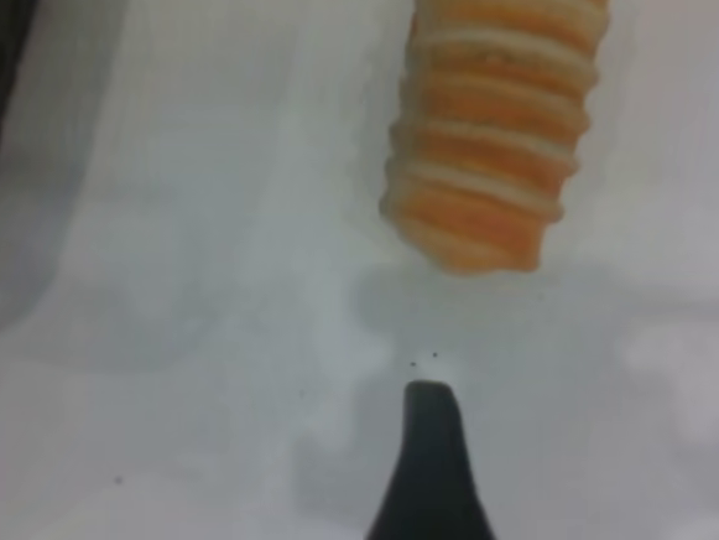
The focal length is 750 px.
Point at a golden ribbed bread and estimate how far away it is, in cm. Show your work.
Pixel: (511, 19)
Edge pixels: (402, 85), (589, 119)
Size in pixels = sqrt((589 - 402)^2 + (119 - 85)^2) = 190 px
Real size ≈ 6.2 cm
Distance = focal length * real size / size in pixels = 750 * 6.2 / 190 = 24.5 cm
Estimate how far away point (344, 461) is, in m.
0.262
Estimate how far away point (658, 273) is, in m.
0.267
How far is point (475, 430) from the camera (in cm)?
26.2
